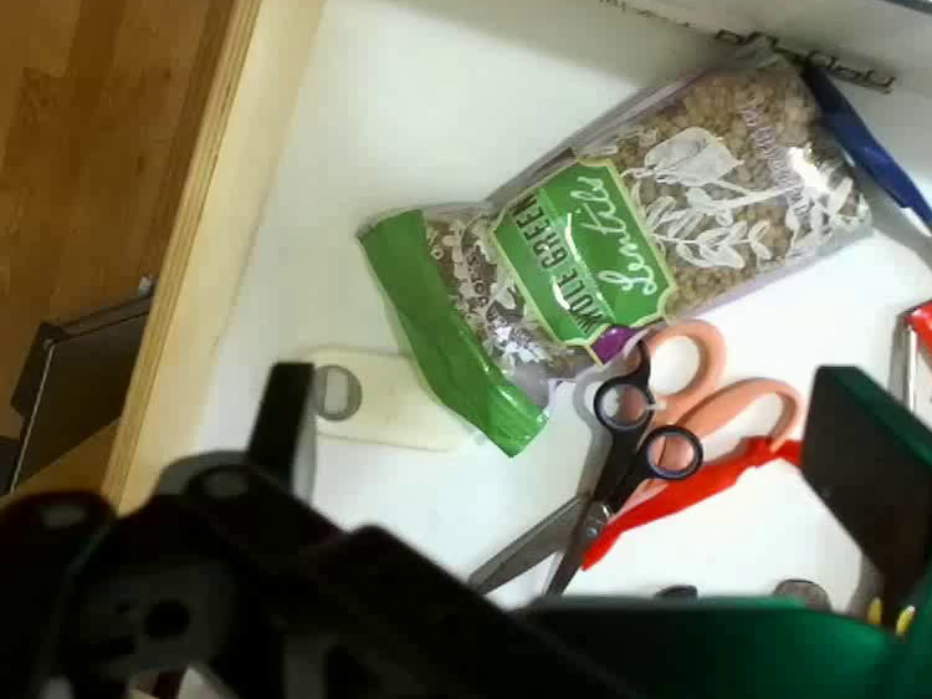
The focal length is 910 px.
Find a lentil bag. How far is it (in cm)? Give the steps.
Location: (613, 235)
Edge pixels: (412, 353), (834, 142)
Size in pixels = sqrt((834 - 412)**2 + (353 - 142)**2) = 472 px
True size ~ 21.1 cm
Depth = focal length * true size / size in pixels = 910 * 21.1 / 472 = 40.7 cm
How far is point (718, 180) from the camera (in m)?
0.392
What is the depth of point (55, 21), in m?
1.297
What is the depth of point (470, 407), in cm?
44.3
